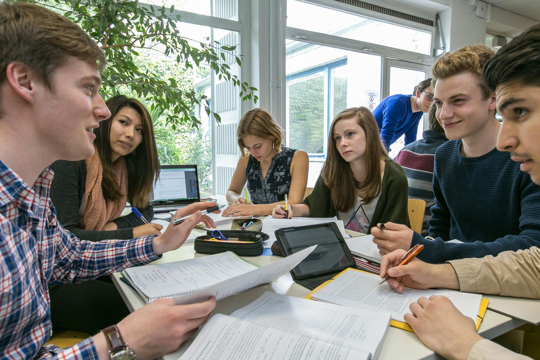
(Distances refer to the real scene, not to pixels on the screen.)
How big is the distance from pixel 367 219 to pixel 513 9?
548cm

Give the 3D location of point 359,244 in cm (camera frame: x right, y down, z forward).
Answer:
(33, 24, 134)

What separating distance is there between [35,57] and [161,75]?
8.19ft

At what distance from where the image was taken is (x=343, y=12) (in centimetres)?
441

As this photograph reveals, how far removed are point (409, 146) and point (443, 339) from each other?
2103 mm

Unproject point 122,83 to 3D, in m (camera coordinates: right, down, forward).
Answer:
(-0.77, -0.50, 1.87)

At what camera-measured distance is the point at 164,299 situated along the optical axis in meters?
0.69

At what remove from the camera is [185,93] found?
2.04 meters

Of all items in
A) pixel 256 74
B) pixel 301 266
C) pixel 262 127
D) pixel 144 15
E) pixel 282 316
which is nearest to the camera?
pixel 282 316

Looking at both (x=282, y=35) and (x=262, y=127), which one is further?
(x=282, y=35)

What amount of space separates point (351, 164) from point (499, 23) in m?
5.04

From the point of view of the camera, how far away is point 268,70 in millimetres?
3627

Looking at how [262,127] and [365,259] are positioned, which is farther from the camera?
[262,127]

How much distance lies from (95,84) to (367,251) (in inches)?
37.8

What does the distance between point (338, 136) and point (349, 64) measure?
116 inches

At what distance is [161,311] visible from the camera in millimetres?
663

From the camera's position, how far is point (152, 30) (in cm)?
199

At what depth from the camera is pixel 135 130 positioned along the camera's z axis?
1.85 metres

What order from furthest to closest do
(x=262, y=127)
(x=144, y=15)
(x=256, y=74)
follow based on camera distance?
(x=256, y=74) → (x=262, y=127) → (x=144, y=15)

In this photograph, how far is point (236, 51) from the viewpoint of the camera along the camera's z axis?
3.67m

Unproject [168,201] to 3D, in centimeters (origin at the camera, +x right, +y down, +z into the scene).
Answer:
(-73, 16, 258)

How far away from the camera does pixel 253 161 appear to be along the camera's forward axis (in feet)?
9.43

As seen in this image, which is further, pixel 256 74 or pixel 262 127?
pixel 256 74
